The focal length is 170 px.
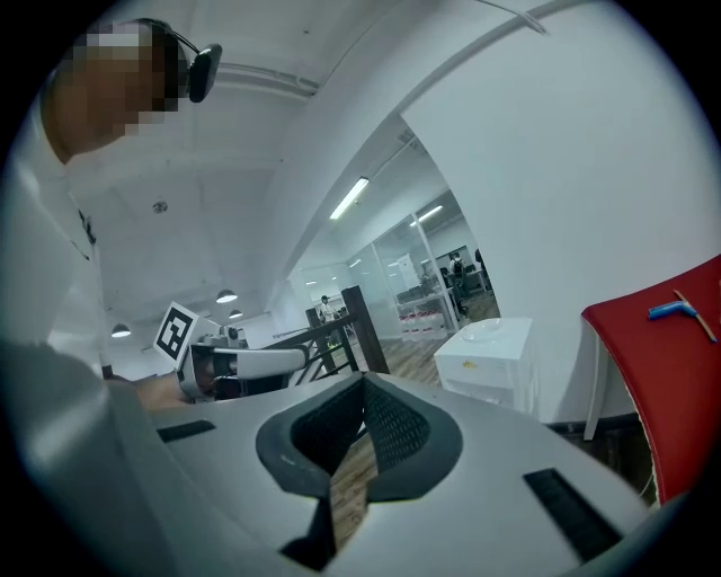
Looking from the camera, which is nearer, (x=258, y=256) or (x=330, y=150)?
(x=330, y=150)

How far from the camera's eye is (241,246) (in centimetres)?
372.5

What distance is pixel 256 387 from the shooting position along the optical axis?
0.17 meters

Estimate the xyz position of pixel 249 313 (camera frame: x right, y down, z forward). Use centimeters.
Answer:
(-424.2, 87.4, 557.2)

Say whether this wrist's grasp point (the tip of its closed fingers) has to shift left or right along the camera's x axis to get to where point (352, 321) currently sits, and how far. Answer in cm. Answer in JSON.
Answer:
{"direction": "left", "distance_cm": 11.1}

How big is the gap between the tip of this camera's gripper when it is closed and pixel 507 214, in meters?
0.88

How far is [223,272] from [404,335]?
5191mm

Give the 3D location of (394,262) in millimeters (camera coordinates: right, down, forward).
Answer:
(661, -607, 3586)

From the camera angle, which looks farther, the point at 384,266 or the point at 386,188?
the point at 384,266

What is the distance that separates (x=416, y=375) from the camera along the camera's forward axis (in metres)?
1.94

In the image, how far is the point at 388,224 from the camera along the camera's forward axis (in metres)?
3.39

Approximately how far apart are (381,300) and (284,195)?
2.98 meters

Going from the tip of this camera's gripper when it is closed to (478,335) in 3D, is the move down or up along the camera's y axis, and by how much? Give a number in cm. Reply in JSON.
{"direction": "down", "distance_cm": 10.0}

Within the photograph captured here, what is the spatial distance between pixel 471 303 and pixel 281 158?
17.363 ft

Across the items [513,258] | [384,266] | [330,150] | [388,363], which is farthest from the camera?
[384,266]

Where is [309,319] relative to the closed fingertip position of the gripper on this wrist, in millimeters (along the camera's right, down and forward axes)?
(-923, 443, 2673)

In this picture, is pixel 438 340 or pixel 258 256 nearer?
pixel 438 340

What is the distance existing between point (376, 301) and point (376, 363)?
260.0 centimetres

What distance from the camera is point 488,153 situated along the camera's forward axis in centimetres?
54.8

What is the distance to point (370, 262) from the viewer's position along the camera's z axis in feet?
13.32

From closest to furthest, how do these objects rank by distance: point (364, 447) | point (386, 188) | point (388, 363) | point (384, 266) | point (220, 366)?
point (220, 366), point (364, 447), point (388, 363), point (386, 188), point (384, 266)

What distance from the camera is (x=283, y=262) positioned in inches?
111.96

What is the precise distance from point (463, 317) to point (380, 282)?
196.1 cm

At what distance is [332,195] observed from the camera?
4.826 feet

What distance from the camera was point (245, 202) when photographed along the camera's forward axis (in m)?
2.59

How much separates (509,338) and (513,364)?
0.11m

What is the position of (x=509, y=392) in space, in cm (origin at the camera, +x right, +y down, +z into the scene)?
(41.4, 29.2, 35.0)
